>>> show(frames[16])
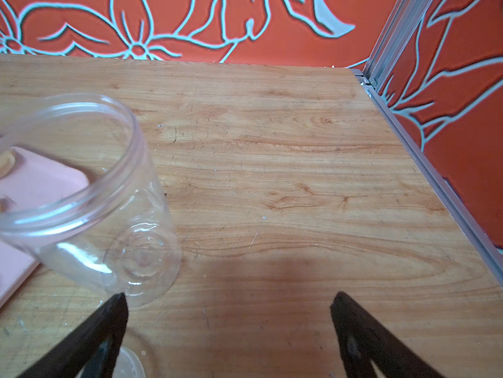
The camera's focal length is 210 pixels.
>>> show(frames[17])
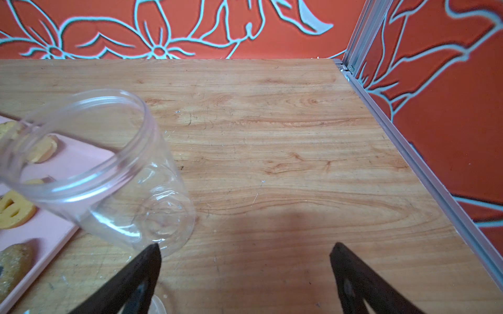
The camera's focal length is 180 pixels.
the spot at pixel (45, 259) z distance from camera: 15 cm.
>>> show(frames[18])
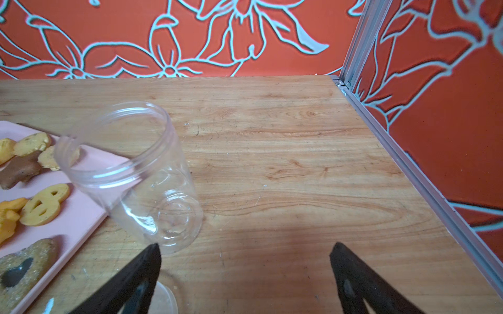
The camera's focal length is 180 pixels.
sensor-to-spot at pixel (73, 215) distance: 19 cm.
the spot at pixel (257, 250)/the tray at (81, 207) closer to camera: The spot at pixel (257, 250).
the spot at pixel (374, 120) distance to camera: 39 cm.
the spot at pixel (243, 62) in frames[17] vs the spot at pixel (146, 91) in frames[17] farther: The spot at pixel (243, 62) in frames[17].
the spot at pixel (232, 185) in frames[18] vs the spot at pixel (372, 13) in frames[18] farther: The spot at pixel (372, 13) in frames[18].
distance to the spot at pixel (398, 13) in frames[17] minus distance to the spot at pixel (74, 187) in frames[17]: 25 cm.
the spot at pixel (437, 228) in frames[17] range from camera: 18 cm.
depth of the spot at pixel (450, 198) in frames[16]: 28 cm.
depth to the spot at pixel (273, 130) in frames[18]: 30 cm.
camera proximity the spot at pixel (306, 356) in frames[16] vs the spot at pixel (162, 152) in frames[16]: The spot at pixel (306, 356) in frames[16].
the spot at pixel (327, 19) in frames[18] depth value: 41 cm.
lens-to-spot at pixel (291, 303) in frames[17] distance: 14 cm.
